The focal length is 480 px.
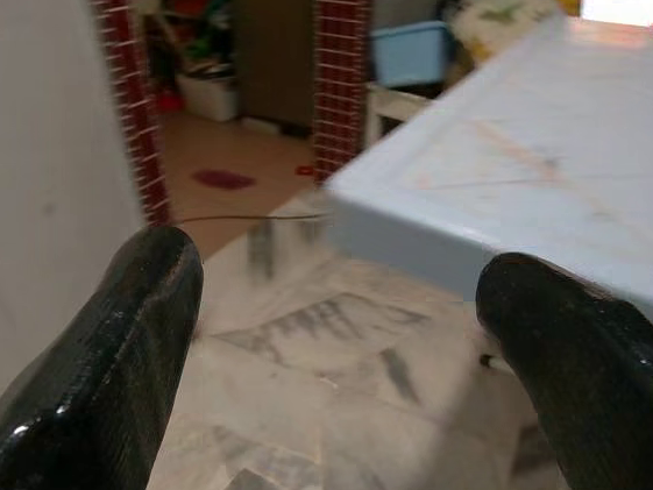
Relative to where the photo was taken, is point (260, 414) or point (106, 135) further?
point (260, 414)

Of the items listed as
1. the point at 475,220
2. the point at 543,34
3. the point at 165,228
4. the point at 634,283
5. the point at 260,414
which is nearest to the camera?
the point at 165,228

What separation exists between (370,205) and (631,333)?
0.712 ft

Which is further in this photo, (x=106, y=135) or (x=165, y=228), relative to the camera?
(x=106, y=135)

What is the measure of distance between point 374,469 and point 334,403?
0.16 meters

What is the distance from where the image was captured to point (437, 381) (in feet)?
3.40

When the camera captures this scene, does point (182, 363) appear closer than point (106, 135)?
Yes

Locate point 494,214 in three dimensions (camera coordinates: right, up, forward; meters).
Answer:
(0.096, 0.018, 0.273)

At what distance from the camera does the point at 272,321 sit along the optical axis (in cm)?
117.6

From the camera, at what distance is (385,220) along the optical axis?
27.6 cm

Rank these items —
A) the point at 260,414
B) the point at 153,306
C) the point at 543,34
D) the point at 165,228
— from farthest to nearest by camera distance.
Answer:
the point at 260,414, the point at 543,34, the point at 165,228, the point at 153,306

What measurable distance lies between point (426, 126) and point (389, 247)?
14.9 centimetres

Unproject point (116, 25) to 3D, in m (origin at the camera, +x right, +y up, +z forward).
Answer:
(-0.343, 0.361, 0.762)

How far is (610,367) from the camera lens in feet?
0.22

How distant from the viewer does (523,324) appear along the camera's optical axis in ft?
0.29

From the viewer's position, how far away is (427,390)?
3.328 feet

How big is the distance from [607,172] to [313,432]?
2.530ft

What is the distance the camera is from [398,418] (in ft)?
3.14

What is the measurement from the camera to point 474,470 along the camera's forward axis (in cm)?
87.1

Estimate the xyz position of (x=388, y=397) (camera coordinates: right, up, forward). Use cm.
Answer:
(13.0, -32.1, 99.7)

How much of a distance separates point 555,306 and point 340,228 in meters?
0.22

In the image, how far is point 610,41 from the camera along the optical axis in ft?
2.60

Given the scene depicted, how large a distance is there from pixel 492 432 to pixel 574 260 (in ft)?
2.65
